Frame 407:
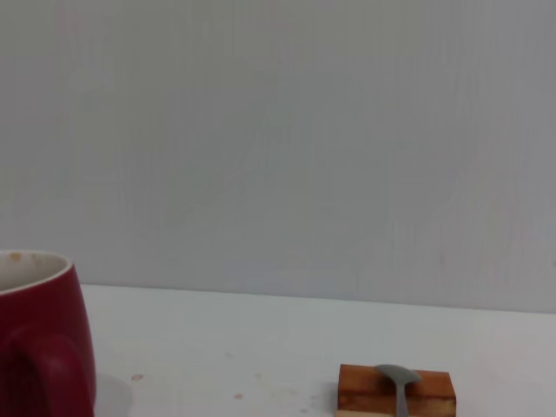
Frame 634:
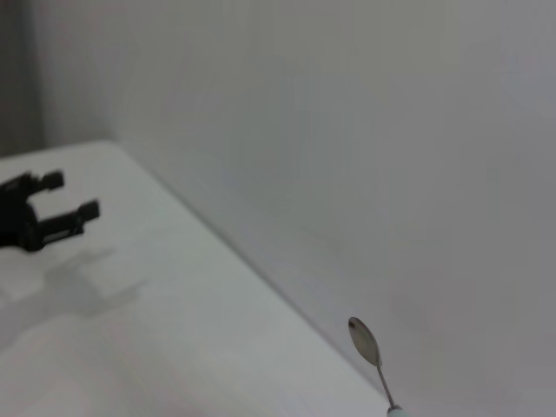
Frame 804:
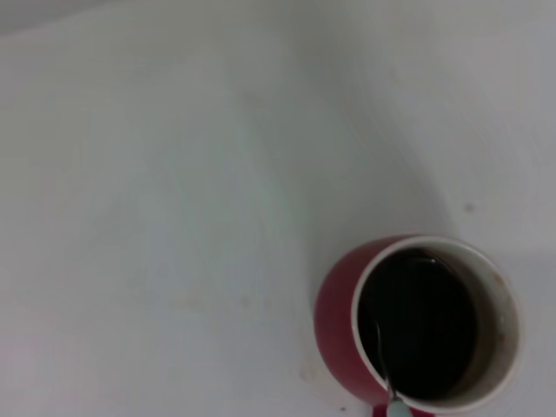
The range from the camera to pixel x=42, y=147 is 0.316 metres.
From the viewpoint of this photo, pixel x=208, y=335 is 0.303 metres away.
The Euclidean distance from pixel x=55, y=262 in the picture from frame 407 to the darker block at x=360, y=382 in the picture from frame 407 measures 0.172 metres.
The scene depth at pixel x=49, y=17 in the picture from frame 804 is 0.333 metres.
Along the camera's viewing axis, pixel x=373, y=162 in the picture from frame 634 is 0.519 metres out.
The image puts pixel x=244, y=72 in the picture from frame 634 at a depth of 0.635 metres.
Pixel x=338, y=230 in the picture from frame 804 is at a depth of 0.324 metres.
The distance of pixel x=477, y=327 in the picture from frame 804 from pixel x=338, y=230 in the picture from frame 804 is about 0.098 metres.
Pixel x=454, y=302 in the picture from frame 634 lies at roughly 0.491 metres from the camera.
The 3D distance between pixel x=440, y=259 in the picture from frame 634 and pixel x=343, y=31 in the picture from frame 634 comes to 0.234 metres.
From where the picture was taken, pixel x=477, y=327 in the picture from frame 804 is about 0.267 metres away.
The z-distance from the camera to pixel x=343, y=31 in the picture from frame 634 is 0.506 metres.
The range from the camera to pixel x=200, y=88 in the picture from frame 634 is 0.714 metres.
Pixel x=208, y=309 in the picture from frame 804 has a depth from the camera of 0.306 metres.
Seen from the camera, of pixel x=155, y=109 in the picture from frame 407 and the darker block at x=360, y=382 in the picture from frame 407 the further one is pixel x=155, y=109 in the picture from frame 407.
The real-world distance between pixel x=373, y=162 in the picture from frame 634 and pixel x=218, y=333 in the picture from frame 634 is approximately 0.254 metres.
